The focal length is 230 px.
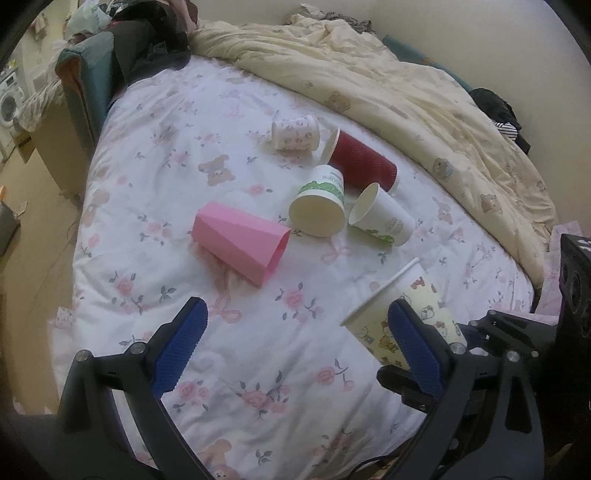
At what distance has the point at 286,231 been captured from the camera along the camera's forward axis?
22.3 centimetres

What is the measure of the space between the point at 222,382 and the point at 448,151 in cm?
59.8

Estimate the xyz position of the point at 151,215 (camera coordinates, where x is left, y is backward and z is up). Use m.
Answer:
(0.188, -0.250, 0.028)

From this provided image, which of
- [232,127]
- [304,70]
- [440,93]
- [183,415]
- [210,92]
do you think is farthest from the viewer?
[440,93]

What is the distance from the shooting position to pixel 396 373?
0.103 m

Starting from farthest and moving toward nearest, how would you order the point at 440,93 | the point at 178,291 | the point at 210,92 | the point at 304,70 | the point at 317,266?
the point at 440,93, the point at 304,70, the point at 210,92, the point at 317,266, the point at 178,291

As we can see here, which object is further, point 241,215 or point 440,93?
point 440,93

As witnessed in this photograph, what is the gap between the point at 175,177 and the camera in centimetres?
29.0

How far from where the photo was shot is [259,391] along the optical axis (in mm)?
179

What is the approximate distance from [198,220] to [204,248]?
1.53 inches

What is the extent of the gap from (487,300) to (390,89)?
0.613m

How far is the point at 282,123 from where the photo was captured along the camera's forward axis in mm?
340

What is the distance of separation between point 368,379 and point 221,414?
15.6 centimetres

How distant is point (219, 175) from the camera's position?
312 millimetres

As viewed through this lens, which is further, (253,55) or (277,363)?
(253,55)

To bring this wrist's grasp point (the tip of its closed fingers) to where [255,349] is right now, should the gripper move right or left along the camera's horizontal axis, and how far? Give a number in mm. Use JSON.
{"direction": "left", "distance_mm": 41}

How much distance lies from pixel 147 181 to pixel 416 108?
2.225 ft

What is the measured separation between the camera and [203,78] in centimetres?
45.5

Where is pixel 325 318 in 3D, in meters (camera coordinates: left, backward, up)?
(-0.032, -0.241, -0.091)

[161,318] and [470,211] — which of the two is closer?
[161,318]

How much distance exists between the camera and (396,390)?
103 millimetres

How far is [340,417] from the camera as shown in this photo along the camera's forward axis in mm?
170

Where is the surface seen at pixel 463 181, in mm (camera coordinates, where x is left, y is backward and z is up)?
(-366, -393, 123)

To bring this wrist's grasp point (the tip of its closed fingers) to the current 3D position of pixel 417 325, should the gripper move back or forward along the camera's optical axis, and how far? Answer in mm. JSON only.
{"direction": "back", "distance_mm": 48}

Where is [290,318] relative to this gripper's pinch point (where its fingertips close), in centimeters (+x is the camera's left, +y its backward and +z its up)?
(0.7, -10.2, -5.3)

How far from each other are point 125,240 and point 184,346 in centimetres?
21.1

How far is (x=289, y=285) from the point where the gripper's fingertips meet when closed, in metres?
0.125
